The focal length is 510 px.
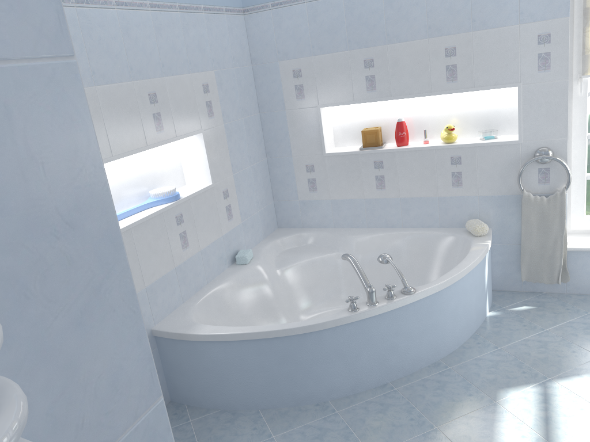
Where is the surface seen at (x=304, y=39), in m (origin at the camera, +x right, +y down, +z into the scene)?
(0.06, -1.21, 3.40)

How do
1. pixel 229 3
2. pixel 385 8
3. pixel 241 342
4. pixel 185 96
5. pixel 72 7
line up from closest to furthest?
pixel 72 7 < pixel 241 342 < pixel 185 96 < pixel 385 8 < pixel 229 3

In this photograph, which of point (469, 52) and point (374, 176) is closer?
point (469, 52)

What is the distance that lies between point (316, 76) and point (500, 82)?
116 cm

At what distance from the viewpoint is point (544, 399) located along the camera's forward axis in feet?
7.77

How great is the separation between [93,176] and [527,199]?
3103 millimetres

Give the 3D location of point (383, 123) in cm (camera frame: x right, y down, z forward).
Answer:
(62, -68, 356)

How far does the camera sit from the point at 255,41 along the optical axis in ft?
11.6

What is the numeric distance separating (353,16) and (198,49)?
3.28 ft

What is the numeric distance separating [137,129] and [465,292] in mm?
1956

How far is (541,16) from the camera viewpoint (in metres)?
2.83

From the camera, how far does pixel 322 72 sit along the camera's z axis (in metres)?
3.42

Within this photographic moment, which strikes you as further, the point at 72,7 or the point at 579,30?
the point at 579,30

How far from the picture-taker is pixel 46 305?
0.40 m

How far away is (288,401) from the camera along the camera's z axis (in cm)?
256

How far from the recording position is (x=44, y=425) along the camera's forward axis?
39 centimetres

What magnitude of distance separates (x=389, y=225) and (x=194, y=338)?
65.7 inches

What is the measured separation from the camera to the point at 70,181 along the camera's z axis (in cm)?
42

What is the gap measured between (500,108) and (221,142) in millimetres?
1784

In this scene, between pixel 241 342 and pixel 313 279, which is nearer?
pixel 241 342

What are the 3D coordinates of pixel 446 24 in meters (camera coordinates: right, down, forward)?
(0.90, -1.17, 3.03)

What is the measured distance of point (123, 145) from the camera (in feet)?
8.06

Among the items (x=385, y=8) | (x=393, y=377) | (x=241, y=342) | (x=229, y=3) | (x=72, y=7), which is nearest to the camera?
(x=72, y=7)
